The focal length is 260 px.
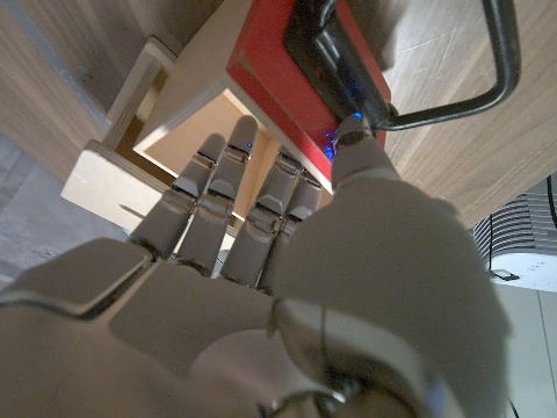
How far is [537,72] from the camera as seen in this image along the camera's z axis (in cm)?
18.3

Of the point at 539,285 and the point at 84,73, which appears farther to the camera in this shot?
the point at 539,285

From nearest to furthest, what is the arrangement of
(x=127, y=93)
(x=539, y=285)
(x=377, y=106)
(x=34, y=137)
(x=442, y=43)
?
(x=377, y=106) < (x=442, y=43) < (x=127, y=93) < (x=34, y=137) < (x=539, y=285)

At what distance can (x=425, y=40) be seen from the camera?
0.177m

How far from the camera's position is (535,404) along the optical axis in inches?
46.51

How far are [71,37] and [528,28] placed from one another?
334 mm

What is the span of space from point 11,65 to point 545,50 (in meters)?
0.466

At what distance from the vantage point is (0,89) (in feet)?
0.982

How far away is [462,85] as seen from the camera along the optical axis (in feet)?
0.646

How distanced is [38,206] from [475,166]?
69.7 centimetres

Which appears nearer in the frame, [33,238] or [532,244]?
[33,238]

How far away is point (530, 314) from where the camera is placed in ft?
4.177

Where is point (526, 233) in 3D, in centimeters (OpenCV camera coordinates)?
(78.7, 7.7, 93.6)

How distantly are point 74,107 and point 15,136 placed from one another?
21.5 centimetres

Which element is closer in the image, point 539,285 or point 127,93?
point 127,93

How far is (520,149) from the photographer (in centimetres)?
23.1

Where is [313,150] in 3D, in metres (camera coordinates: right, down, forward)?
(0.015, -0.024, 0.121)

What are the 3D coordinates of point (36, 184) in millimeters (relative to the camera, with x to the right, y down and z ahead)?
(-486, -47, 462)

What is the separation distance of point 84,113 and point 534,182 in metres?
0.484

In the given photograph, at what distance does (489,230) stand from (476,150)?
947 mm

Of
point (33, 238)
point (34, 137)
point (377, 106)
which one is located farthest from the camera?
point (33, 238)

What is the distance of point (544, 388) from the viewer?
1182mm

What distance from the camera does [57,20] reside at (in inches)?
8.11
